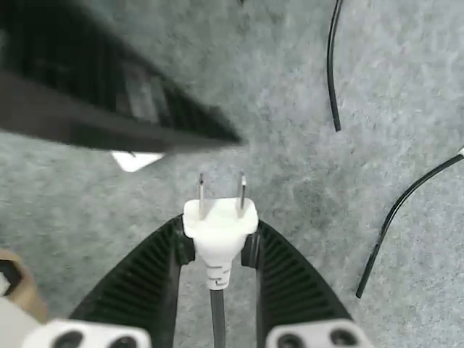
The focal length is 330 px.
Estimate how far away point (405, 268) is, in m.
0.257
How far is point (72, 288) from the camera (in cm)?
19.8
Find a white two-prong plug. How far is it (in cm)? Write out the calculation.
Position in the image: (220, 224)
Edge pixels: (185, 232), (255, 231)
Size in the image = √((255 − 185)² + (232 − 231)²) = 70 px
True size ≈ 2.4 cm
Depth = focal length × true size / size in the image = 330 × 2.4 / 70 = 11.3 cm
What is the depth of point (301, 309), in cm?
8.3
